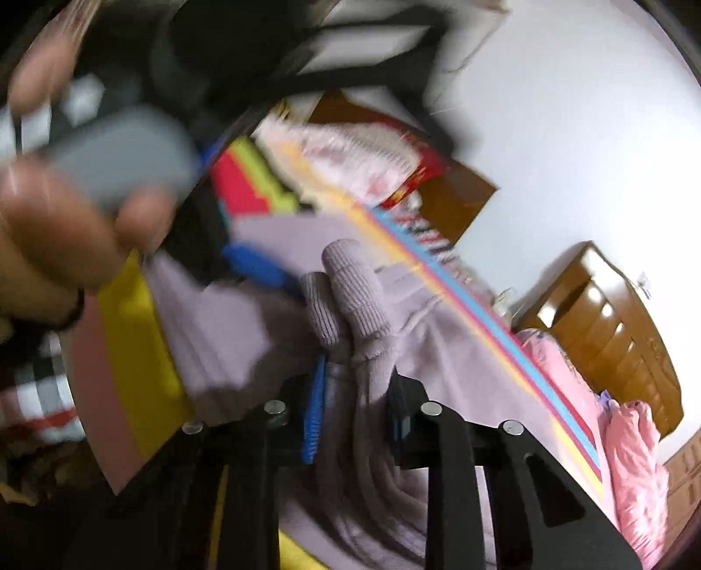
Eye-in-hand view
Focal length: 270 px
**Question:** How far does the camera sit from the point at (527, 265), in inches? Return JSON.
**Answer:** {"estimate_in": 54.8}

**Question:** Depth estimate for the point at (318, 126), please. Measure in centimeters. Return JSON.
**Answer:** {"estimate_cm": 185.4}

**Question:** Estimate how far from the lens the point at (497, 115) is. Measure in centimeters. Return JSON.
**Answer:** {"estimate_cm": 124.4}

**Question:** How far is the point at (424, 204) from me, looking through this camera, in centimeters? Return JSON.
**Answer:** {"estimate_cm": 160.6}

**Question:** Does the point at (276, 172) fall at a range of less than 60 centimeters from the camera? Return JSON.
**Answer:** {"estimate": true}

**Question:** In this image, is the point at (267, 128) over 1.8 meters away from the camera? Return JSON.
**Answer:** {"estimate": false}

